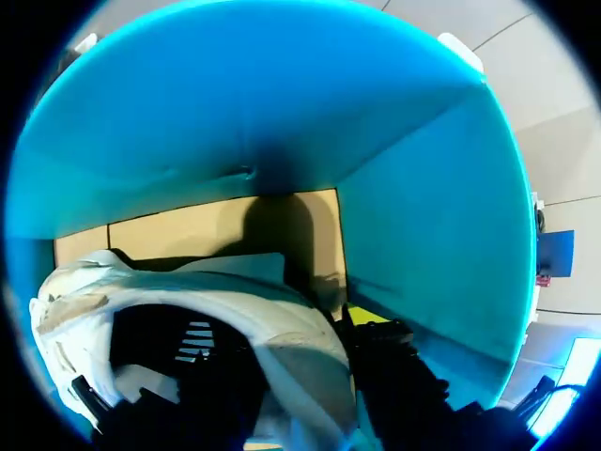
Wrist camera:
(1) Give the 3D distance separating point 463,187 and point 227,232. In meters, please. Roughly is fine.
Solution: 0.14 m.
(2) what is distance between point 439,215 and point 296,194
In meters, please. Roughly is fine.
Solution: 0.11 m.
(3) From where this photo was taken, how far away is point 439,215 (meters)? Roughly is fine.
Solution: 0.06 m.
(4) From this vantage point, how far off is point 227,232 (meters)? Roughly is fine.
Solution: 0.13 m.
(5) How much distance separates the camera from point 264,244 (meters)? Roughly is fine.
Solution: 0.14 m.
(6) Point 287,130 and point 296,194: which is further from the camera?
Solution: Point 296,194.
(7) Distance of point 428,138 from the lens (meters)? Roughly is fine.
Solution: 0.06 m.
